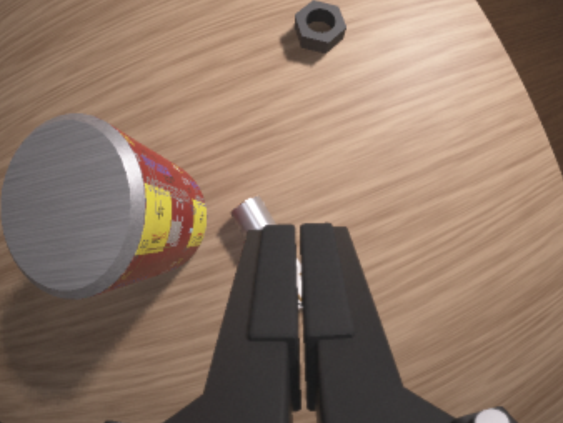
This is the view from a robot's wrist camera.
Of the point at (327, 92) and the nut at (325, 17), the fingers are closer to the point at (327, 92).
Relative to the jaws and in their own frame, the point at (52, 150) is 96 mm left, 19 mm up and 40 mm forward.
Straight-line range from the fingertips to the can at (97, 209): 78 mm.
